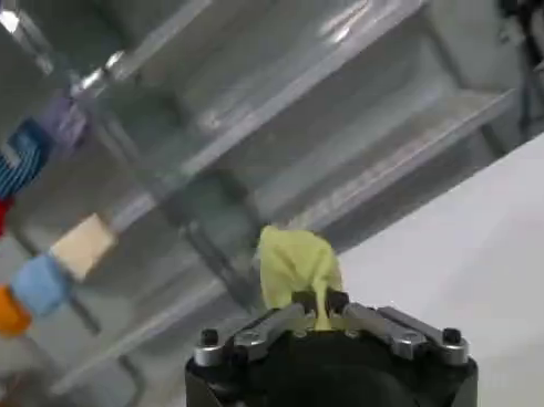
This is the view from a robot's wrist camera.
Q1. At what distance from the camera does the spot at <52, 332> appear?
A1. About 179.3 cm.

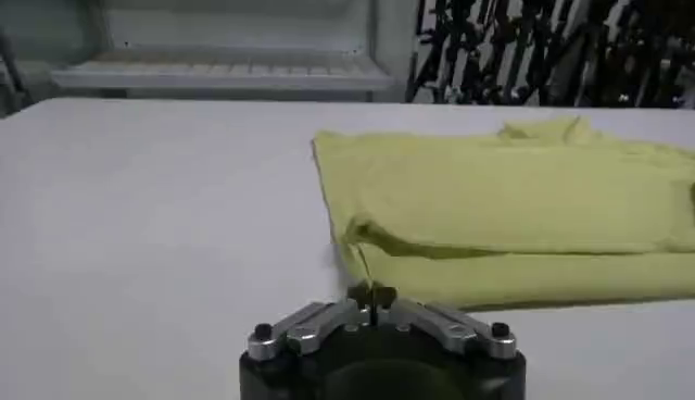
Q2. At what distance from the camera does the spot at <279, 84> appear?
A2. About 101.0 cm.

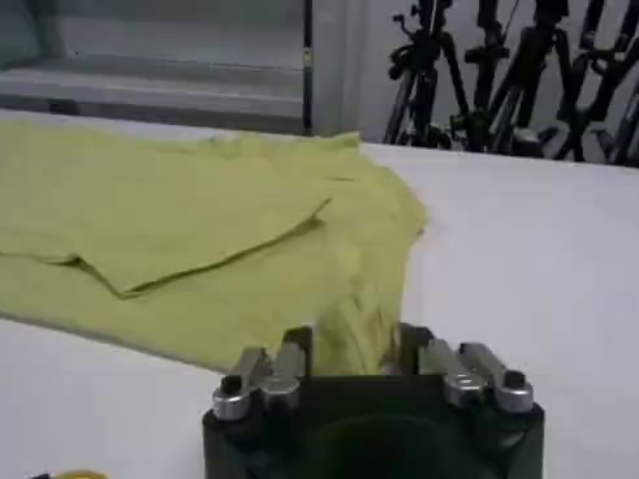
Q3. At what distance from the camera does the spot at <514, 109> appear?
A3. About 104.5 cm.

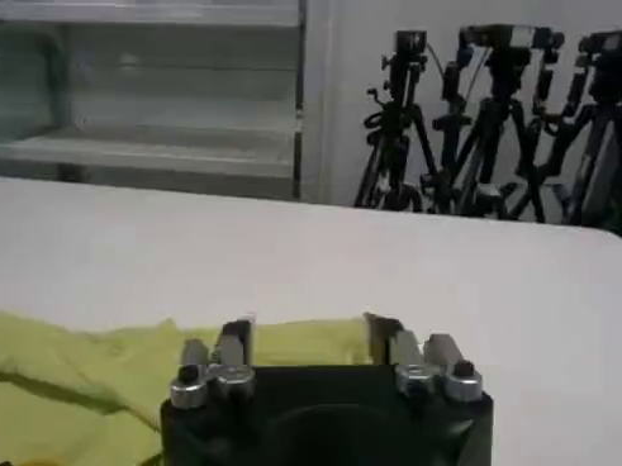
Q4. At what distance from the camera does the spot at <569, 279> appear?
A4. About 45.5 cm.

